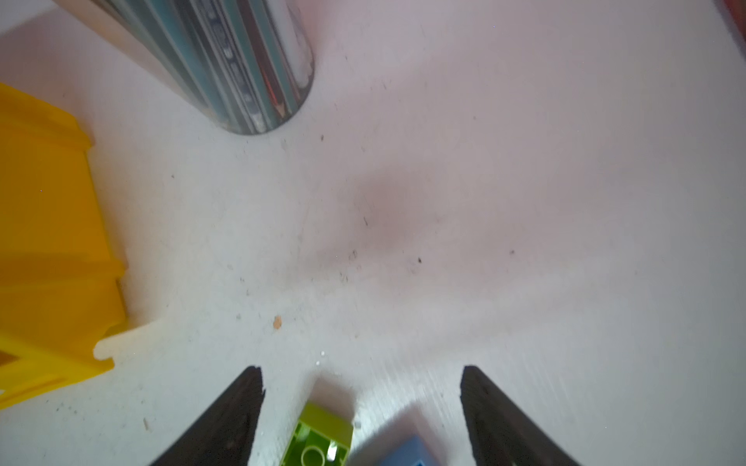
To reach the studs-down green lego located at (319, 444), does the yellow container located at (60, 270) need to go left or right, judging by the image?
right

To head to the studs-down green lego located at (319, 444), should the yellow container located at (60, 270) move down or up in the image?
down

